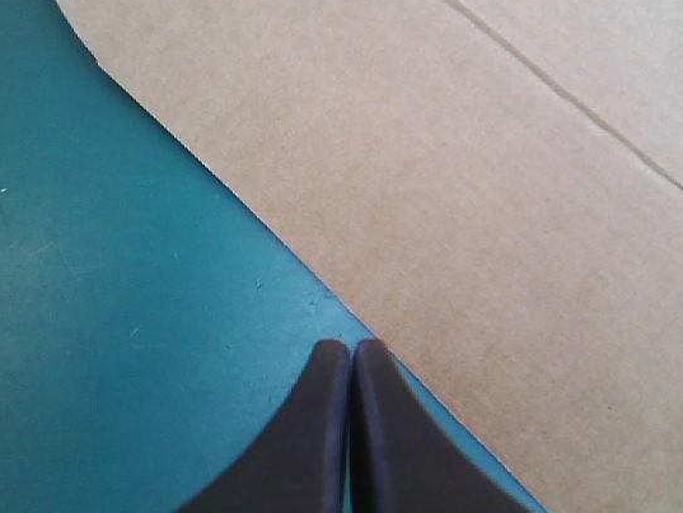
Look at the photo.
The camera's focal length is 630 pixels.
Looking at point x=303, y=488 and point x=342, y=4, what sits nearer the lens is point x=303, y=488.
Looking at point x=627, y=395 and point x=24, y=135, what sits nearer the lens is point x=627, y=395.
The depth at point x=177, y=237 is 9.0 inches.
The camera sees point x=219, y=400 at a depth of 8.6 inches.
The distance between the lens and point x=588, y=28 is 8.9 inches.
A string stretched from point x=627, y=395 to point x=219, y=400 would measure 5.3 inches.
Straight-line distance, point x=24, y=135 to point x=177, y=237: 2.9 inches.
